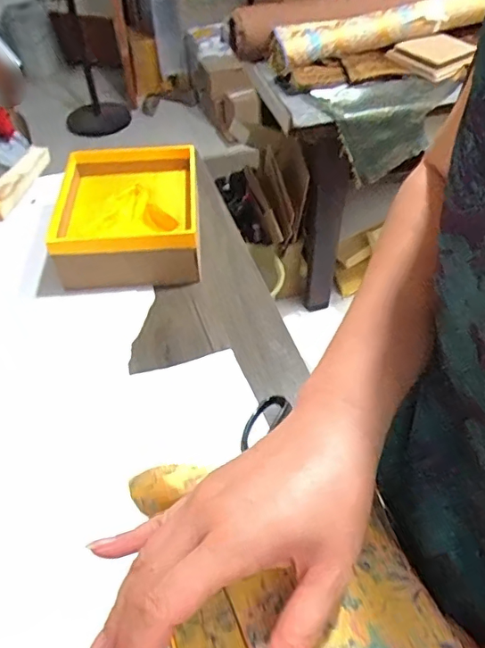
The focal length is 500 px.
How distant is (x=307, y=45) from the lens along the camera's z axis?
1.314 meters

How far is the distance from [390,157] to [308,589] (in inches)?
46.48

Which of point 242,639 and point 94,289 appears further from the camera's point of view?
point 94,289

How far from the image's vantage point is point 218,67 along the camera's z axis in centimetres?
215.8

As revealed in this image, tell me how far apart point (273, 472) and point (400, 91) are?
1238 millimetres

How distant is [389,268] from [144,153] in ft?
2.120

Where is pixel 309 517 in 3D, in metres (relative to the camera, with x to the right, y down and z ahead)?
(0.030, 0.086, 0.223)

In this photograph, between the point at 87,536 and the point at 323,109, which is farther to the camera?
the point at 323,109

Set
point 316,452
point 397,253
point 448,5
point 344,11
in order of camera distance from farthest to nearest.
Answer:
point 344,11 > point 448,5 > point 397,253 > point 316,452

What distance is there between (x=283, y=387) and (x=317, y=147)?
2.659 ft

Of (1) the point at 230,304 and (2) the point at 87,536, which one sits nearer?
(2) the point at 87,536

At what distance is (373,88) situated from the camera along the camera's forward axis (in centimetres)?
123.0

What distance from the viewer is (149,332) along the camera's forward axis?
2.323 ft

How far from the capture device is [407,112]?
1.214 meters

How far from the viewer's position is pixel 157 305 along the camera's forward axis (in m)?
0.742

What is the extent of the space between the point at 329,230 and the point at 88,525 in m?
1.143

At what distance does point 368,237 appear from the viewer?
1.726 m

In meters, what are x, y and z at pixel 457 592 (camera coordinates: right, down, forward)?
(0.115, 0.143, 0.267)

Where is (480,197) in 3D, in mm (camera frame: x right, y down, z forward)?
(104, -55, 220)

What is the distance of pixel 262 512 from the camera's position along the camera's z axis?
221 millimetres

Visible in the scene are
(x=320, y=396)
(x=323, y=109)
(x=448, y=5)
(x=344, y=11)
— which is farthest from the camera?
(x=344, y=11)

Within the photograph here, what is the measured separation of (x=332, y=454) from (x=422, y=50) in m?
1.441

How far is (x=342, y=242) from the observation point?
1685 mm
